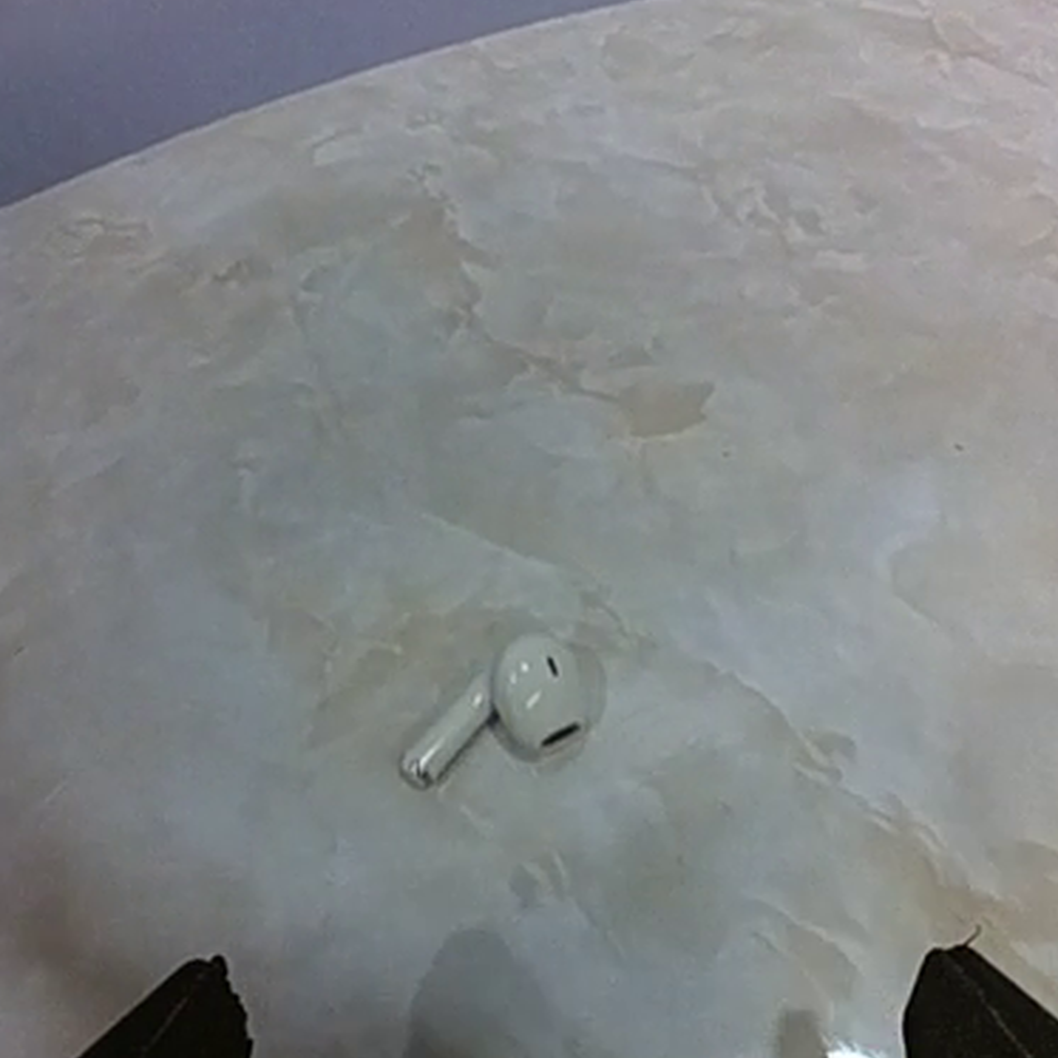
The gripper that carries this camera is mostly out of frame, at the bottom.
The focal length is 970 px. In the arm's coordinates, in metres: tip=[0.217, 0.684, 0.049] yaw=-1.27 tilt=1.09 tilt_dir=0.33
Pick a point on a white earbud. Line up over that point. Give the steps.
White earbud: pixel (534, 693)
Where the gripper would land: (591, 1054)
Offset right in the picture ≈ -0.007 m
Offset up in the picture ≈ 0.054 m
Picture right, in the arm's axes = (cos(yaw), sin(yaw)) = (cos(-1.27), sin(-1.27)) = (0.296, -0.955)
Picture up, in the arm's axes = (-sin(yaw), cos(yaw)) = (0.955, 0.296)
Move = offset right · picture right + offset up · picture up = -0.007 · (0.296, -0.955) + 0.054 · (0.955, 0.296) = (0.049, 0.023) m
New position = tip + move = (0.217, 0.684) + (0.049, 0.023) = (0.266, 0.707) m
Length of the move = √(0.049² + 0.023²) = 0.054 m
Lined up before moving (within 0.02 m)? 0.054 ≥ 0.02, so no
